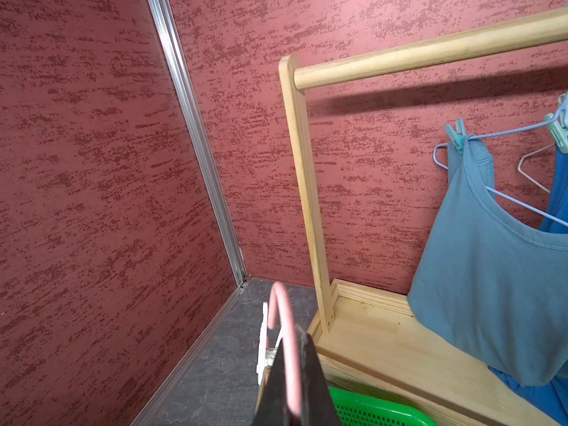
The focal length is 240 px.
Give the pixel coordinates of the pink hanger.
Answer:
(289, 321)

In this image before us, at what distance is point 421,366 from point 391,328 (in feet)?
0.324

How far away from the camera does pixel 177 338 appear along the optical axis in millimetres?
685

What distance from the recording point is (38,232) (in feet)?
1.388

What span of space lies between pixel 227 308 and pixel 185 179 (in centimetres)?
40.1

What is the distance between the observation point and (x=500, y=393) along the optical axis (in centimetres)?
43.2

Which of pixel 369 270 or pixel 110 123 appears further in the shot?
pixel 369 270

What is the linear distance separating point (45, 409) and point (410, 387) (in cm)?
67.6

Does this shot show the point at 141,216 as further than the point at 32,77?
Yes

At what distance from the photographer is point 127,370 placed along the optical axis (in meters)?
0.567

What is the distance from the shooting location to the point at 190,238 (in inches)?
27.94

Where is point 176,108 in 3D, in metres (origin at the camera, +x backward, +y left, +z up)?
(-0.648, 0.283, 0.261)

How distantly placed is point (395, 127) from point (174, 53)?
55.8 centimetres

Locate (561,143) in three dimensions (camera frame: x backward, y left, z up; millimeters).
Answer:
(-317, -392, 92)

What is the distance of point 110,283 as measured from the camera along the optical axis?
52.6 centimetres

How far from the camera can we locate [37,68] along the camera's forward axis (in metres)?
0.412

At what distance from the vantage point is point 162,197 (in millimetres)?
623

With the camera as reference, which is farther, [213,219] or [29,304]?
[213,219]
